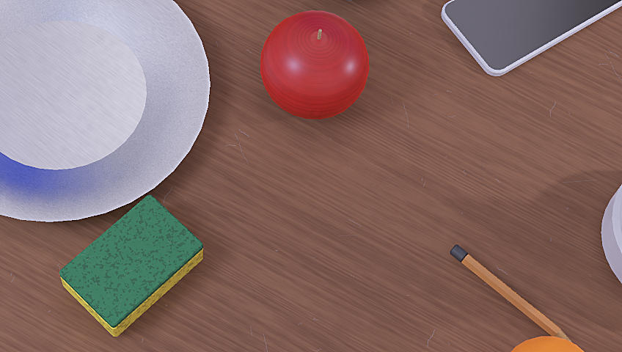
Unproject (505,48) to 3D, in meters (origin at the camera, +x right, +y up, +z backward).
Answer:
(0.157, 0.103, -0.966)

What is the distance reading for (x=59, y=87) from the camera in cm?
92.2

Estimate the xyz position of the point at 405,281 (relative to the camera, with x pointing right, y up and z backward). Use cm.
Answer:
(7.0, -7.7, -88.0)

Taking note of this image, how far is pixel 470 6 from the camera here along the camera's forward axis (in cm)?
98.1

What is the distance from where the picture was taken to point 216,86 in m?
0.938

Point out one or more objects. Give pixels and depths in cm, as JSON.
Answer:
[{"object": "sponge", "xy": [132, 265], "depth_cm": 83.9}]

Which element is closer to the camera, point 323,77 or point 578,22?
point 323,77

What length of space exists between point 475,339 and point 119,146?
30.2cm

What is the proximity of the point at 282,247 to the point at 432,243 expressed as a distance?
11.2 centimetres

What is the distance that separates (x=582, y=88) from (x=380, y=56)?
0.543ft

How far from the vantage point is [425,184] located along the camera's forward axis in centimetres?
91.6

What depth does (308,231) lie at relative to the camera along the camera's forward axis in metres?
0.891

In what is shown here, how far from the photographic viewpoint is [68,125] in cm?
90.8

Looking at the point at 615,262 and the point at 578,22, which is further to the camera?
the point at 578,22

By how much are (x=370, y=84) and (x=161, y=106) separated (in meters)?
0.166

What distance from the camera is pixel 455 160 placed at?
36.50 inches

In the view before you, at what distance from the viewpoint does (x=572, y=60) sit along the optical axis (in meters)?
0.976
